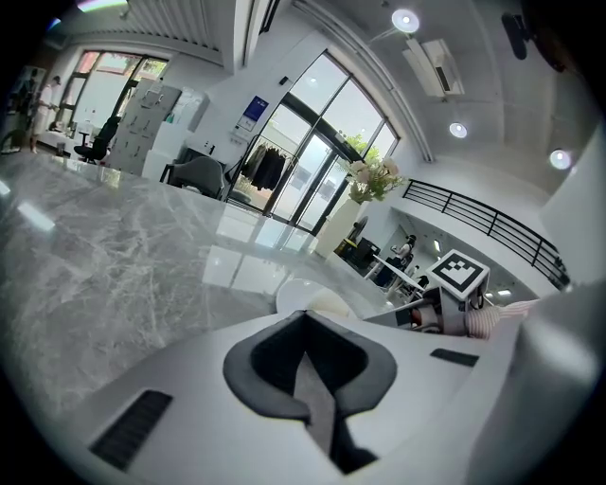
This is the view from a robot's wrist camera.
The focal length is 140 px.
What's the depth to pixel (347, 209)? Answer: 45.5 centimetres, roughly.
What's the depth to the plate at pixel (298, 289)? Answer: 24.5 centimetres, roughly.
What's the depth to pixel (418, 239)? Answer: 590.7 centimetres, roughly.
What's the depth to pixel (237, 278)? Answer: 19.7 centimetres, roughly.
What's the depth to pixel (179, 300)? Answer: 11.7 centimetres, roughly.
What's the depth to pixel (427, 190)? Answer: 366.9 centimetres, roughly.
